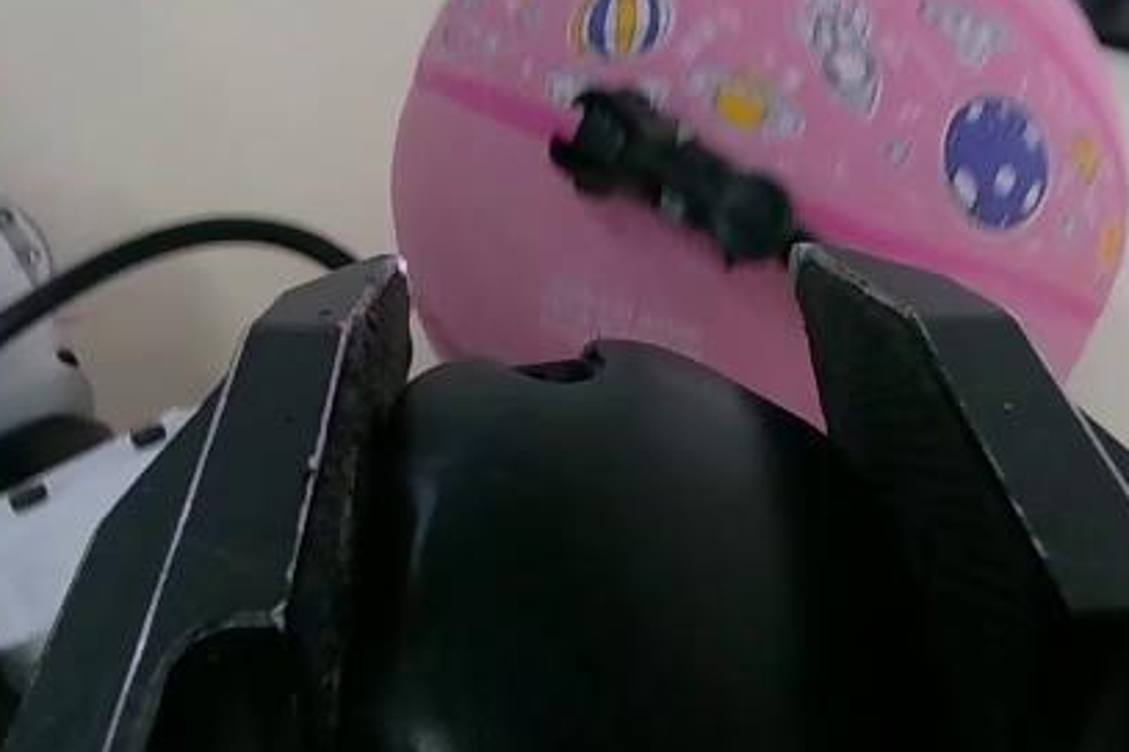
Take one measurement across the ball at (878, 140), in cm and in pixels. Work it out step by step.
Real size ≈ 15.7 cm
Endpoints: (422, 58), (1128, 185)
Size in the image = √((1128 - 422)² + (185 - 58)²) = 717 px
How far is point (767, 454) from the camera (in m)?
0.077
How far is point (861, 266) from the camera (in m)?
0.088
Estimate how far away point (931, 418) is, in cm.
6.9
